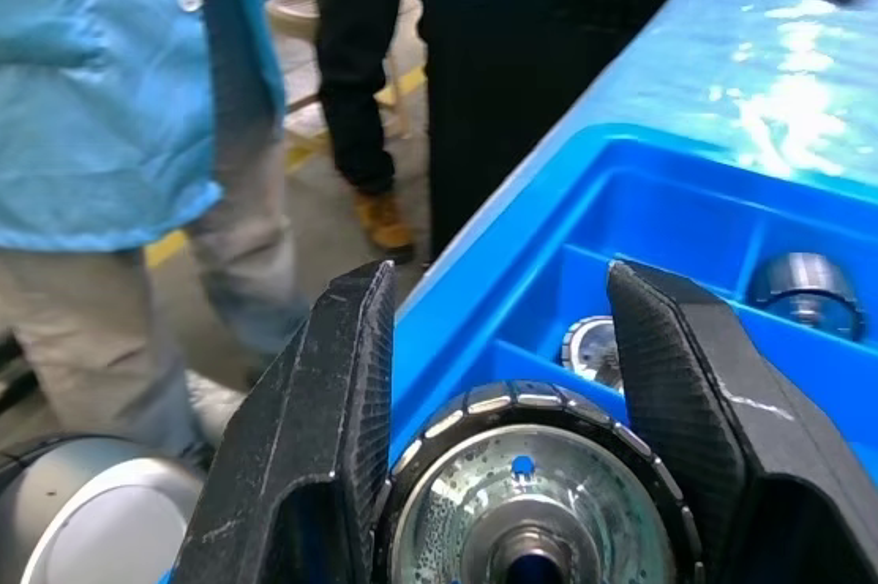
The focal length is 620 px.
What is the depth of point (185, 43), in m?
0.540
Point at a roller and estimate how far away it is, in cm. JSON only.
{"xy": [526, 507], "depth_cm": 7.1}
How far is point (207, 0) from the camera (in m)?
0.626
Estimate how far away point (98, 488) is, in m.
0.286
